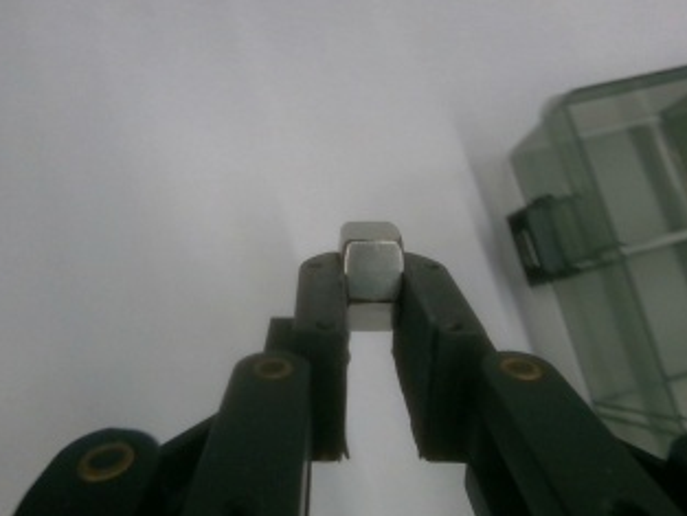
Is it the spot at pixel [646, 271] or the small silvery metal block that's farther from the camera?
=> the spot at pixel [646, 271]
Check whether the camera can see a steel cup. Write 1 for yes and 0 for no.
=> 0
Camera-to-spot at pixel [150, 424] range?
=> about 153 mm
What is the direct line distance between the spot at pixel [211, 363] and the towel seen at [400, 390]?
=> towel not visible
